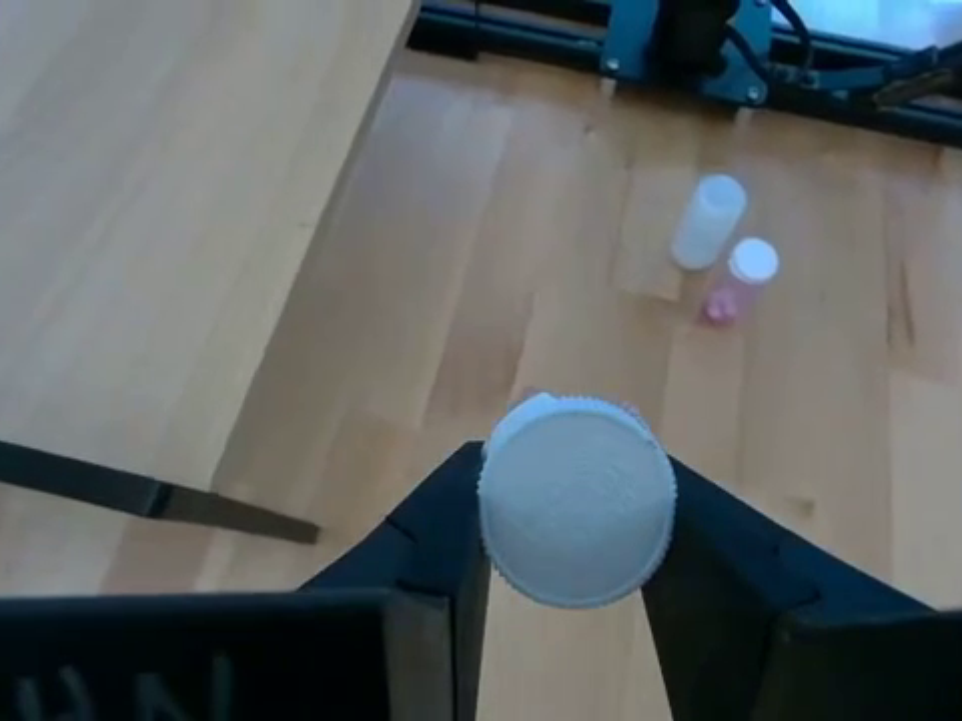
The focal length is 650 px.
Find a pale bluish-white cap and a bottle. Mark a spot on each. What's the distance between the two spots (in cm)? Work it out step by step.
Pale bluish-white cap: pixel (576, 473), depth ≈ 8.6 cm
Bottle: pixel (718, 203), depth ≈ 39.0 cm
Offset across the image ≈ 16.2 cm
Depth offset = 39.0 − 8.6 = 30.4 cm
Distance = √(offset across the image² + depth offset²) = √(16.2² + 30.4²) = 34.4 cm
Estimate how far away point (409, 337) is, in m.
0.409
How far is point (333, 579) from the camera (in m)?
0.063
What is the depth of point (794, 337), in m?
0.424
